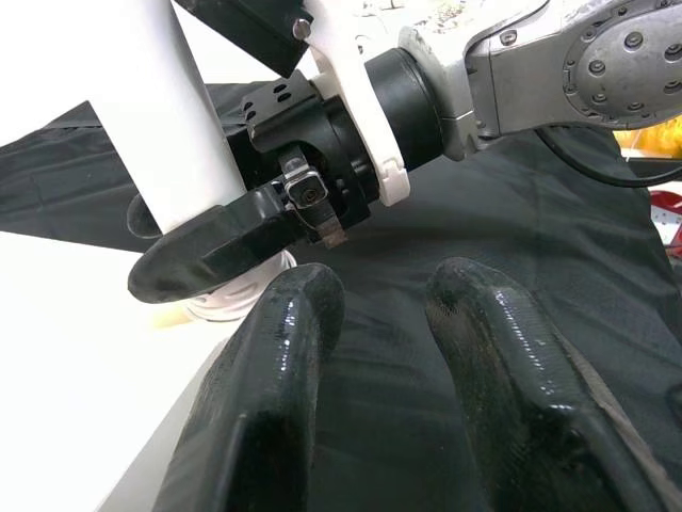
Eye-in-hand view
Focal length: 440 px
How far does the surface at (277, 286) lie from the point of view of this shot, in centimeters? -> 8.1 cm
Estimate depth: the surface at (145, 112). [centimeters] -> 12.4 cm
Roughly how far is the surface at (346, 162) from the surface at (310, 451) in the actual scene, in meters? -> 0.099 m
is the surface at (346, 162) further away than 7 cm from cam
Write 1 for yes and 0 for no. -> 1
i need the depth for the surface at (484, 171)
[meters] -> 0.292 m
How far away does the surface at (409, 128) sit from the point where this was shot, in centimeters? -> 15.7 cm
